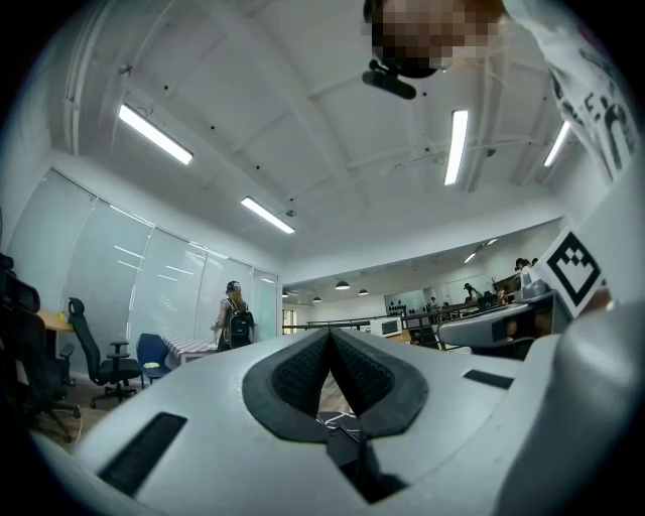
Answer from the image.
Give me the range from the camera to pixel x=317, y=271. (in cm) 386.1 cm
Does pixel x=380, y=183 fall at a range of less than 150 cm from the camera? Nope
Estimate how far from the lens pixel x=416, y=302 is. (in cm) 451.0 cm
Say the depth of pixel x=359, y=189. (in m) 3.240 m
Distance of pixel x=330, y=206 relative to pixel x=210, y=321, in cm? 358.9 cm
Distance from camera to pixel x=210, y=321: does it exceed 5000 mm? Nope
